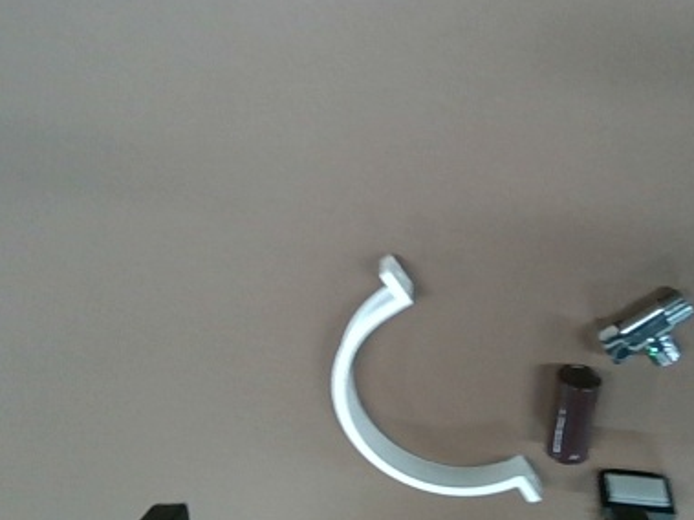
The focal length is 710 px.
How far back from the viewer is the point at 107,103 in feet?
1.46

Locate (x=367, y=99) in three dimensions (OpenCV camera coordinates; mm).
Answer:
(12, -92, 413)

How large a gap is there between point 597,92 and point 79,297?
1.176 feet

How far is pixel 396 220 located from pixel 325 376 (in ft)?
0.41

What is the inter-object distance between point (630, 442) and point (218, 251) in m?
0.31

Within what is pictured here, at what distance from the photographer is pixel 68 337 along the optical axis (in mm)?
515

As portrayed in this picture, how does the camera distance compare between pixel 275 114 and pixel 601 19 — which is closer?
pixel 601 19

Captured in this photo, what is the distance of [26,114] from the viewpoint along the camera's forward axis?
1.500 ft

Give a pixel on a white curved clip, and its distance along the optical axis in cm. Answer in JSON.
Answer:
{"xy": [370, 440], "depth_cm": 48.6}

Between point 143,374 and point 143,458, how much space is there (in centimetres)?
7.4

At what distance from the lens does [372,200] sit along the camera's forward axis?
436 millimetres

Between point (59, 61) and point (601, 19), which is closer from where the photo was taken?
point (601, 19)

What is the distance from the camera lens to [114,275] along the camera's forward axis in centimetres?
49.0

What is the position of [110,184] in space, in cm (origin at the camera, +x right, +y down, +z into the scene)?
(-14.5, -4.7, 46.5)

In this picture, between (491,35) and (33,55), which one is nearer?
(491,35)

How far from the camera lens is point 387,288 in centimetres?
44.7

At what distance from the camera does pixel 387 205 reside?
0.43 metres

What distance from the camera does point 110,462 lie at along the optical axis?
55.3 centimetres
